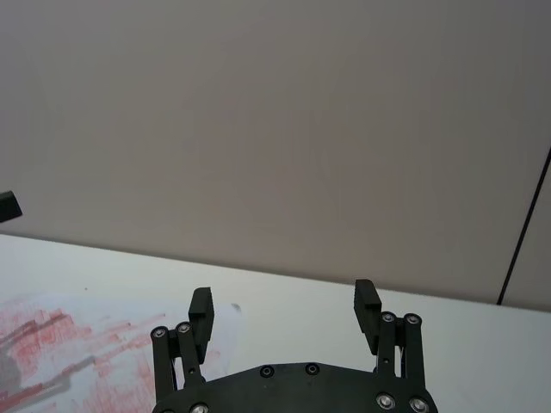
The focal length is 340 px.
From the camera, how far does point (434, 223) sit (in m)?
0.369

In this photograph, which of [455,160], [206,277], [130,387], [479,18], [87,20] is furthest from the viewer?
[206,277]

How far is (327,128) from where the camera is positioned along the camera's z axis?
35.1 cm

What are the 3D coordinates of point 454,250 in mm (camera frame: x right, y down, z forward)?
(202, 50, 379)

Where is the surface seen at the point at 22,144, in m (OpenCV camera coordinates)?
(-0.352, -0.087, 0.470)

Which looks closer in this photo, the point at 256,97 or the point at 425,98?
the point at 425,98

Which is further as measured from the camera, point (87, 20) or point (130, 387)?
point (87, 20)

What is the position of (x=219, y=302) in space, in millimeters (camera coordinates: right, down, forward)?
(-67, 116, 411)

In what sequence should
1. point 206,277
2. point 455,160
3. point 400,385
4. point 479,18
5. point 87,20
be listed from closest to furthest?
point 400,385 → point 479,18 → point 455,160 → point 87,20 → point 206,277

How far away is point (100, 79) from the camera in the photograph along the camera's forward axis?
392mm

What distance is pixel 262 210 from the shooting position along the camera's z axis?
42.0 cm

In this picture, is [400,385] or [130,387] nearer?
[400,385]

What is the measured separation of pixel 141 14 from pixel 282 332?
1.197ft

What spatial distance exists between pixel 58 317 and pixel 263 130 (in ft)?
1.041

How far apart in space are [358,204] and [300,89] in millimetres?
141

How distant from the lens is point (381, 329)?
14.5 cm

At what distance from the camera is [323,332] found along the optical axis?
0.366m

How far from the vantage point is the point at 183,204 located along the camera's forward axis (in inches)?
17.62

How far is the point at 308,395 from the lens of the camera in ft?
0.339

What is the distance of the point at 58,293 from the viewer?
1.383 feet

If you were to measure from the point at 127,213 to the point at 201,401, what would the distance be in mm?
423

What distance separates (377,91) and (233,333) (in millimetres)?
289

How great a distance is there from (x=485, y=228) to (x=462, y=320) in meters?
0.105
